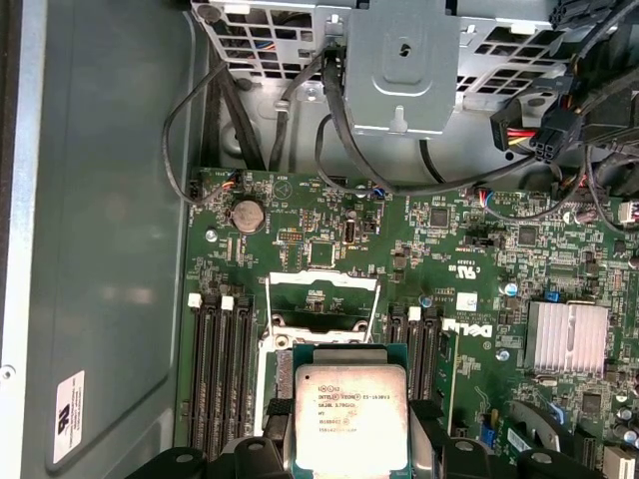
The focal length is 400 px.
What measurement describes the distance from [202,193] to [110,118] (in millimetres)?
99

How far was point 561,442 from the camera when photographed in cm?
19.0

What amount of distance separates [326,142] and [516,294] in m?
0.16

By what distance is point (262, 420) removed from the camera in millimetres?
258

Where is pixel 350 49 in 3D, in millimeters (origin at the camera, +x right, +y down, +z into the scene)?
(14, -86, 172)

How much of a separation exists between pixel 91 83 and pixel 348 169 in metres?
0.16

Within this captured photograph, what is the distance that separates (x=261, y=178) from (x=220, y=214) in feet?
0.12

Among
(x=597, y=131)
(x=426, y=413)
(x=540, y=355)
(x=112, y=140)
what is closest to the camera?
(x=426, y=413)

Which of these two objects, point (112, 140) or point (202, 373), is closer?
point (112, 140)

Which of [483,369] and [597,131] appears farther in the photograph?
[483,369]

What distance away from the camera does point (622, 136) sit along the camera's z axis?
19.3 centimetres

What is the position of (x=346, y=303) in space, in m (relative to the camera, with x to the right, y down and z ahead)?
(0.018, 0.038, 0.257)

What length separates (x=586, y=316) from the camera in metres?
0.25

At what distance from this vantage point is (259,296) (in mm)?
257

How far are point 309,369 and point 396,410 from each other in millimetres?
35

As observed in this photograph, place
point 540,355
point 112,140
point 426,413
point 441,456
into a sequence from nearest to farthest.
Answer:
point 441,456 < point 426,413 < point 112,140 < point 540,355

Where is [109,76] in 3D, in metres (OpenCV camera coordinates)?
(-0.084, -0.067, 0.155)

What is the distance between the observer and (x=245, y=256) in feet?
0.84

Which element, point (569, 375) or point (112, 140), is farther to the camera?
point (569, 375)

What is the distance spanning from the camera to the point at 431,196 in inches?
10.02

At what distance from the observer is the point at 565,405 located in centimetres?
25.6

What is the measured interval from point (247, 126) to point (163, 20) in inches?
3.07

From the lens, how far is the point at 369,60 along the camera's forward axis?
172 millimetres
